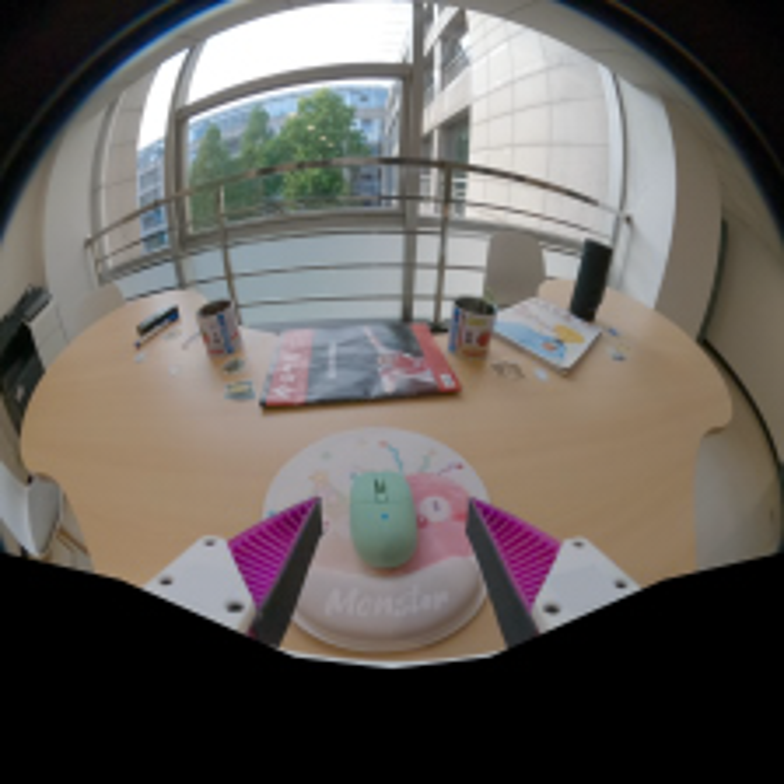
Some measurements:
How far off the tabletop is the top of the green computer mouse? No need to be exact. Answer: 40 mm
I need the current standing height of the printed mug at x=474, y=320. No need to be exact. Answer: 81 mm
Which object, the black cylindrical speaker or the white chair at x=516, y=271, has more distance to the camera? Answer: the white chair
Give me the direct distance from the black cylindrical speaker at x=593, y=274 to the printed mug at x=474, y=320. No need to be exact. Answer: 436 mm
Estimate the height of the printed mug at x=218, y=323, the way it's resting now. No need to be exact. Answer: 84 mm
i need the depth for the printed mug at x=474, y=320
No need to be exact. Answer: 460 mm
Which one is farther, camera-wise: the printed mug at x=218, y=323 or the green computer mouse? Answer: the printed mug
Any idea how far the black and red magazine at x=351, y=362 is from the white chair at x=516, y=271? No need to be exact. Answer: 1212 mm
